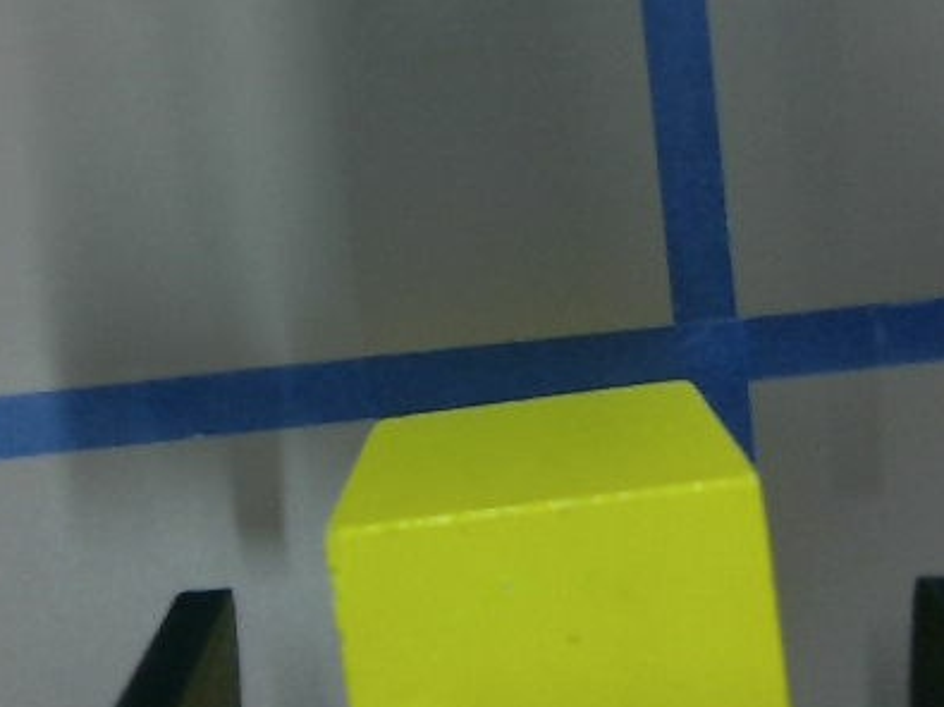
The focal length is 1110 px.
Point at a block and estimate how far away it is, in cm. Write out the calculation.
Position in the image: (550, 591)
Edges: (338, 629), (772, 575)
Span in pixels = √((772 − 338)² + (629 − 575)²) = 437 px
True span ≈ 4.9 cm
Distance from the camera = focal length × true span ÷ span in pixels = 1110 × 4.9 ÷ 437 = 12.4 cm
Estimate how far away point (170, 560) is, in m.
0.18
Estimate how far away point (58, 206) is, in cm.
17.3
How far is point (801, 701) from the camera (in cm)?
17.6
